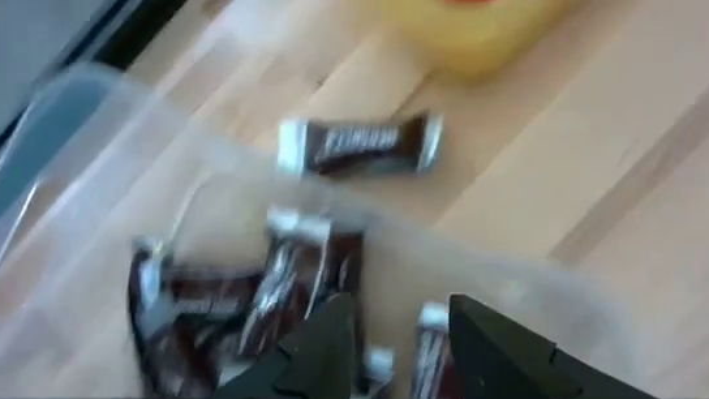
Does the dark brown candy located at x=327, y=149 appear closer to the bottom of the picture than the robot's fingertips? no
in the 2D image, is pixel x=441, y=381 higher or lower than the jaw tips lower
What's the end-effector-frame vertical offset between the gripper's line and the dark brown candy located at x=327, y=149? up 1.0 inches
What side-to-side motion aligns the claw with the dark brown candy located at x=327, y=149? left 1.1 inches
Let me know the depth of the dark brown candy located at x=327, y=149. ~8.0 inches
